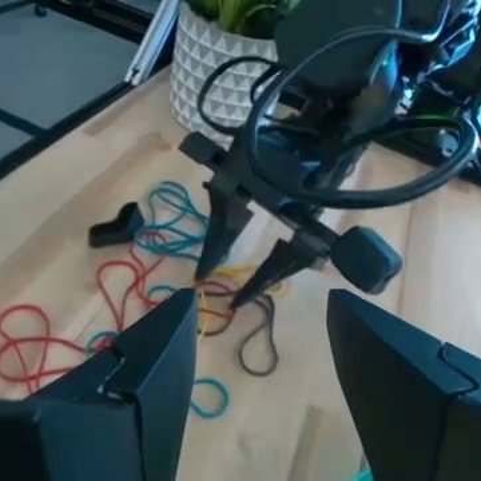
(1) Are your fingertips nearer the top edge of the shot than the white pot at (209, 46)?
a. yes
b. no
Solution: b
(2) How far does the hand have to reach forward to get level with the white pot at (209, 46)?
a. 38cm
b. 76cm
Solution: a
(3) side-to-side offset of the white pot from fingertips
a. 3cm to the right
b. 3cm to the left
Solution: b
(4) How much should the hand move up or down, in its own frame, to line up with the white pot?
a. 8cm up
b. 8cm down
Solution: a
